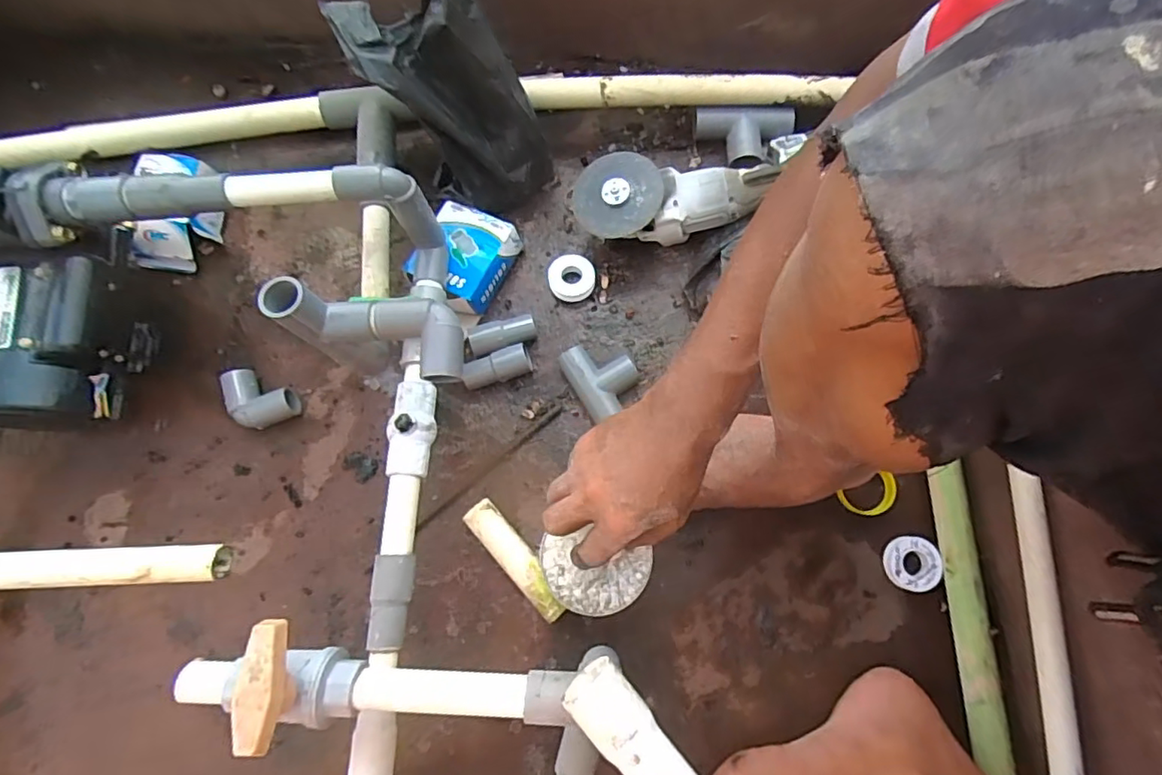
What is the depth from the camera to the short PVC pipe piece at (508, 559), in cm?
59.4
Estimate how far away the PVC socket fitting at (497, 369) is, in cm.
64.6
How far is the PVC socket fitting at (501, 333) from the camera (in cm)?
65.3
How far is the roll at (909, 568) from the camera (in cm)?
59.5
